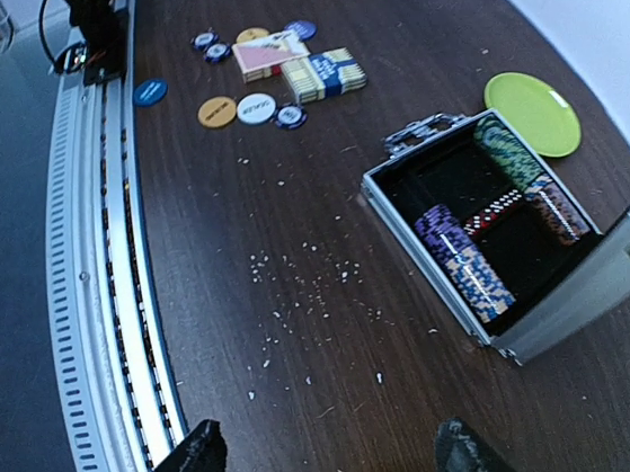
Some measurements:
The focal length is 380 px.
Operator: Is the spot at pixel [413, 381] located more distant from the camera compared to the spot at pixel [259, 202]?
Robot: No
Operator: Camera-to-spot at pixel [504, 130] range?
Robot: It's roughly 15.6 inches from the lens.
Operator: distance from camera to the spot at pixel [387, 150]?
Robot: 16.8 inches, roughly.
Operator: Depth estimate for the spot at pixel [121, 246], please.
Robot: Maybe 14.9 inches.
